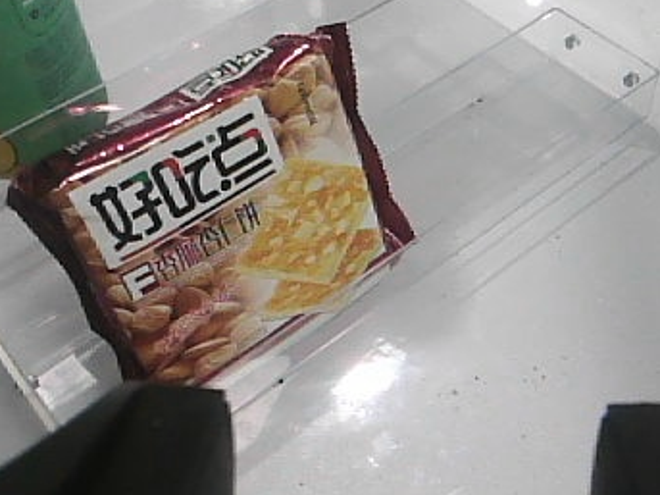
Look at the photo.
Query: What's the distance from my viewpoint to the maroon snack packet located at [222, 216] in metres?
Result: 0.372
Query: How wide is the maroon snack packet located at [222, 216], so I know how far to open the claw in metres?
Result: 0.137
